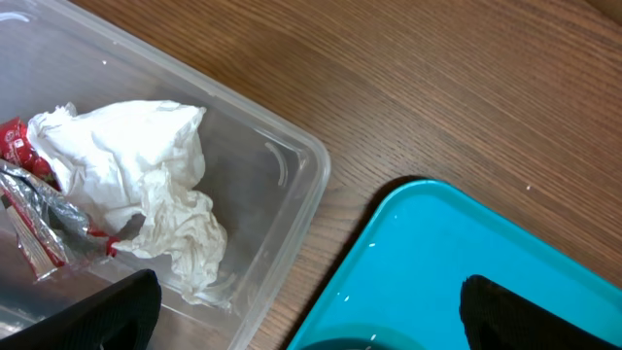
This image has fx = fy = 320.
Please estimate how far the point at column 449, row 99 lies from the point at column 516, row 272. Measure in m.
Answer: 0.177 metres
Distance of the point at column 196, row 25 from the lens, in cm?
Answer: 26.8 centimetres
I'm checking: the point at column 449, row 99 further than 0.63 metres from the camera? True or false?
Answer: false
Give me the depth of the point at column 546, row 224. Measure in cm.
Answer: 30.0 centimetres
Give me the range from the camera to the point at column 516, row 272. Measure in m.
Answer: 0.299 metres
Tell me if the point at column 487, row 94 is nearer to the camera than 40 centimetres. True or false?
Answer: true
